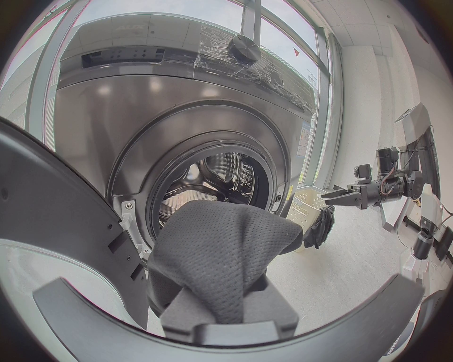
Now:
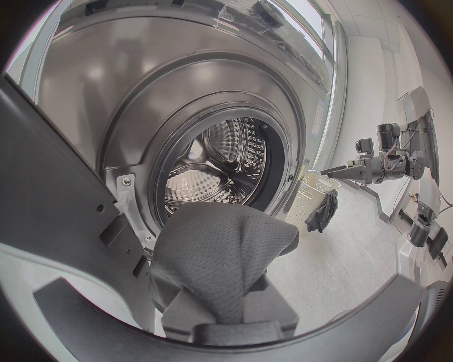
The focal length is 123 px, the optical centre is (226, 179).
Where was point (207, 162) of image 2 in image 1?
[203, 183]
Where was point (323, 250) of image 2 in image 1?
[322, 266]
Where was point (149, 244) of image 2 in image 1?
[145, 256]
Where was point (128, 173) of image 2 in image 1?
[130, 199]
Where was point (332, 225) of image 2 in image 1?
[332, 240]
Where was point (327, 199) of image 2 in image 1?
[322, 216]
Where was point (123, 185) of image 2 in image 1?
[126, 208]
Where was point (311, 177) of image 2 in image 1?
[309, 193]
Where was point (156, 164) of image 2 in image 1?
[152, 193]
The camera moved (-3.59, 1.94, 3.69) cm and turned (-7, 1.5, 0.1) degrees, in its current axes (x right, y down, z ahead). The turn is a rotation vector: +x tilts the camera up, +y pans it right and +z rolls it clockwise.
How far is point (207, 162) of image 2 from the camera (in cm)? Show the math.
Same point in image 1: (203, 183)
Lens distortion: small
Corrected for the turn = (203, 183) rotated by (7, -1.5, -0.1) degrees = (200, 168)
Shift in x = 200 - 207 = -7 px, too small to triangulate
Depth by eye ≈ 49.9 cm
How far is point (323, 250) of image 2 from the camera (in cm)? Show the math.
Same point in image 1: (322, 266)
Lens distortion: too large to triangulate
Depth by eye ≈ 60.0 cm
